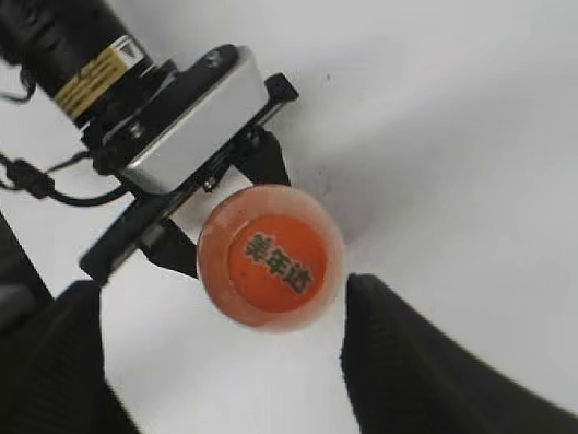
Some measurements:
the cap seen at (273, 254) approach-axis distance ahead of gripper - 0.041 m
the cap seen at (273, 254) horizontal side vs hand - right
